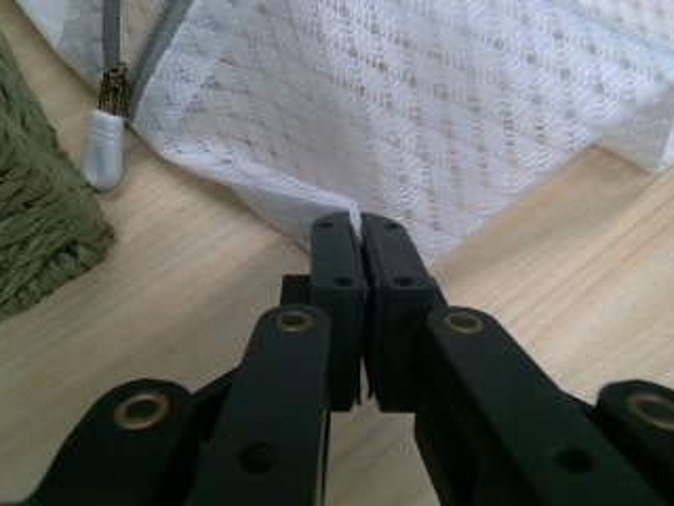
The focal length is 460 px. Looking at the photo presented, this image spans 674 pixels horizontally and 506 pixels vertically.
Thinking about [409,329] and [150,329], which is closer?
[409,329]

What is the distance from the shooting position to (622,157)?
132mm

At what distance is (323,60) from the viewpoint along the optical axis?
0.111 metres

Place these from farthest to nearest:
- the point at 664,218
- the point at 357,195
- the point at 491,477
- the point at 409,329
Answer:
the point at 664,218 > the point at 357,195 > the point at 409,329 > the point at 491,477

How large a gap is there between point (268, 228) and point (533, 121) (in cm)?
7.3

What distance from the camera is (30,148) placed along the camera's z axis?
79mm

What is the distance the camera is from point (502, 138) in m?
0.112

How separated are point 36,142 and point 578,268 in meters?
0.134

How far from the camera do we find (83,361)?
10.6 centimetres

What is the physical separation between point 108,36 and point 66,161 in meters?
0.036

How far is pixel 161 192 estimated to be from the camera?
0.118 m

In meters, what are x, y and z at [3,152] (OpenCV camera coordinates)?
(-0.050, -0.015, 0.067)

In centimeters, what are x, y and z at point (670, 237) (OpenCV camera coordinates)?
(9.2, -0.4, 12.7)

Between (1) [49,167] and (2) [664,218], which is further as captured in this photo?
(2) [664,218]

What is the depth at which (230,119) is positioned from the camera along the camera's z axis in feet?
0.385

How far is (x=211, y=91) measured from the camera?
116 mm

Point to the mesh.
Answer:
(468, 104)

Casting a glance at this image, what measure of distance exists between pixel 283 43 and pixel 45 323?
0.089m
